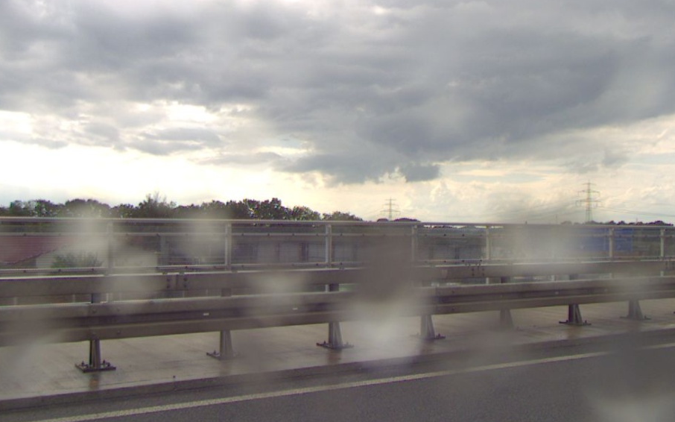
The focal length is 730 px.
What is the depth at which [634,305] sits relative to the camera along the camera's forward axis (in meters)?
11.7

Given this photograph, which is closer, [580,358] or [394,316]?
[580,358]

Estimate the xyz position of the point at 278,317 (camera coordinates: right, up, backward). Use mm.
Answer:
(-606, -1020, -7308)

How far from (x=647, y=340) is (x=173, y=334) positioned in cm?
560

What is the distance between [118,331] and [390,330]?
3459 mm

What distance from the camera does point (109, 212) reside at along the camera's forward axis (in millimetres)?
9778

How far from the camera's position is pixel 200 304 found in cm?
687

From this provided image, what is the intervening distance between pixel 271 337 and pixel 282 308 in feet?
1.96

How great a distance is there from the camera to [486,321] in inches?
373

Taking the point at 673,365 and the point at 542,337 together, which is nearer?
the point at 673,365

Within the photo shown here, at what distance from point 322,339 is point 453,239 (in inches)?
1709

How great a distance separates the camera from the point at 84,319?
624 cm

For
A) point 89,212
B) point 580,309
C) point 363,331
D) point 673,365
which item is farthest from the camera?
point 580,309

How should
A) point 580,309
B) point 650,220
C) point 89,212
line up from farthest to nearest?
point 650,220, point 580,309, point 89,212

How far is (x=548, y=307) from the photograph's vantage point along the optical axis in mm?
11220

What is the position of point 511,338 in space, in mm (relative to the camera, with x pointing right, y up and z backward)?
(1959, -1400, -8550)

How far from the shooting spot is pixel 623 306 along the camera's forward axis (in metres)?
11.2

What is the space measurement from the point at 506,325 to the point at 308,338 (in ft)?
9.16

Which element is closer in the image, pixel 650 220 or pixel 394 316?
pixel 394 316

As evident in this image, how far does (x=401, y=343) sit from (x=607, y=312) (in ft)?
14.3

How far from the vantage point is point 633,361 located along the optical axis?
7779mm

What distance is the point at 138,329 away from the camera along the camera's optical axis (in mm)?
6446

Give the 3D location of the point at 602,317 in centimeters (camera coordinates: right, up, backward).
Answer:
(358, -140, -1033)
